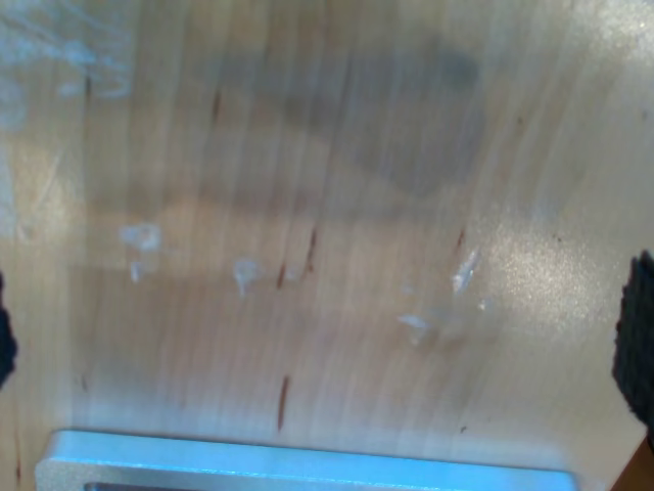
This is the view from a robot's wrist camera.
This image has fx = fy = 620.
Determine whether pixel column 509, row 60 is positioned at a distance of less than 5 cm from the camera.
no

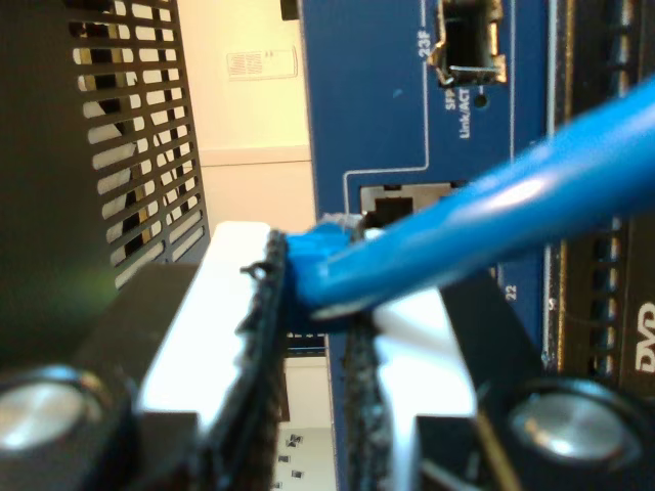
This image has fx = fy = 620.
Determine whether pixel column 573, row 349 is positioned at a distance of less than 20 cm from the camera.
yes

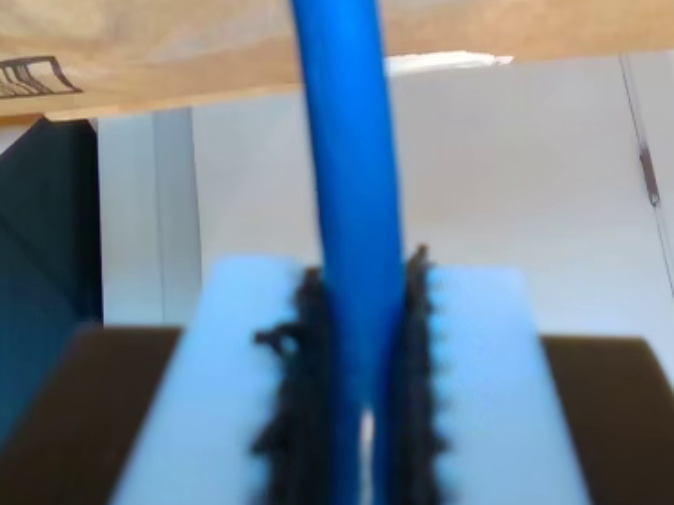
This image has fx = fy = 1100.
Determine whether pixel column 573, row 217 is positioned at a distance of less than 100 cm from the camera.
no

